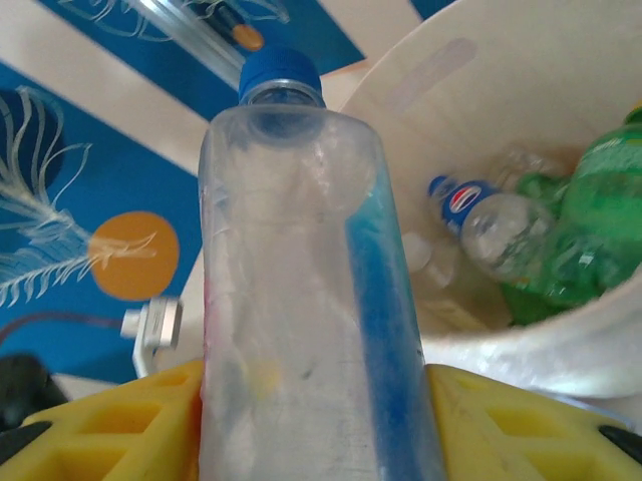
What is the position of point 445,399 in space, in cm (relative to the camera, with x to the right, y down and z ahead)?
(2.5, 3.1, 7.6)

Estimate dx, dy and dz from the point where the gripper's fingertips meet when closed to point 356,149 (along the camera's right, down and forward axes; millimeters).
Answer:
(9, -58, 10)

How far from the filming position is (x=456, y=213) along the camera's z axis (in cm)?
32.9

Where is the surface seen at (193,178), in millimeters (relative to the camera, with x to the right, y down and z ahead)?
(-248, -121, 774)

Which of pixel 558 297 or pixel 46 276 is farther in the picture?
pixel 46 276

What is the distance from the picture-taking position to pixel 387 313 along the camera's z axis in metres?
0.08

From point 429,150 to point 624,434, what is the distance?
0.35m

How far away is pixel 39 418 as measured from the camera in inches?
2.56

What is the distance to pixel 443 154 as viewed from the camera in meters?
0.39

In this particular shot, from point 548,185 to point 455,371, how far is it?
292 mm

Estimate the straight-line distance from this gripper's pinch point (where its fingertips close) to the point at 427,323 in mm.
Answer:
280

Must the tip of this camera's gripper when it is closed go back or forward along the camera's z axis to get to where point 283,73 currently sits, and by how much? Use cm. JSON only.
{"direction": "forward", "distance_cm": 3.2}

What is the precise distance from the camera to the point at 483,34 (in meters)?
0.31

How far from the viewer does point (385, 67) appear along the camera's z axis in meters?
0.33

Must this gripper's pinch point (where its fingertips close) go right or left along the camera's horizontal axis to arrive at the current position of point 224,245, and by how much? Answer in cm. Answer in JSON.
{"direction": "left", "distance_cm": 2.2}

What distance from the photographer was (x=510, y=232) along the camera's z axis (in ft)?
0.94

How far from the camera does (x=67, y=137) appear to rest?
628mm

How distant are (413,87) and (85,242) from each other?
58.0 cm

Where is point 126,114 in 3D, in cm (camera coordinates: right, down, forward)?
(-33.7, -22.1, 68.6)

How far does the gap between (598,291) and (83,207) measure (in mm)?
702

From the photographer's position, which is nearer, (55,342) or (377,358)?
(377,358)

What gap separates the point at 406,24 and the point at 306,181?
23.07 inches

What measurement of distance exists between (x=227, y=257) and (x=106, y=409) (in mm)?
36

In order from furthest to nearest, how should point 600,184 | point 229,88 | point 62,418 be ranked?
point 229,88 → point 600,184 → point 62,418

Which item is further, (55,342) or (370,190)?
(55,342)

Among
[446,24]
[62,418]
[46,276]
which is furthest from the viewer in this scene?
[46,276]

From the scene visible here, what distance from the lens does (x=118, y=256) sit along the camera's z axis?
0.69 metres
